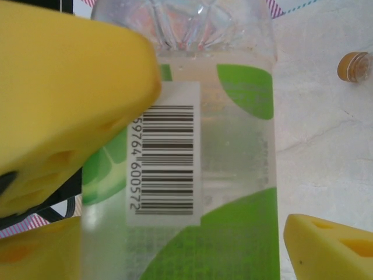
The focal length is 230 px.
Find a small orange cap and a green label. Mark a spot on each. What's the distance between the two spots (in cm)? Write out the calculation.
Small orange cap: at (354, 65), depth ≈ 31.1 cm
Green label: at (245, 233), depth ≈ 6.2 cm
Gap in the image plane ≈ 25.2 cm
Depth gap = 31.1 - 6.2 = 24.9 cm
Straight-line distance = √(gap in the image plane² + depth gap²) = √(25.2² + 24.9²) = 35.4 cm
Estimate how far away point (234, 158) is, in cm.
6.3
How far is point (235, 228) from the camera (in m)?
0.06
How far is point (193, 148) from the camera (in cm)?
6.0
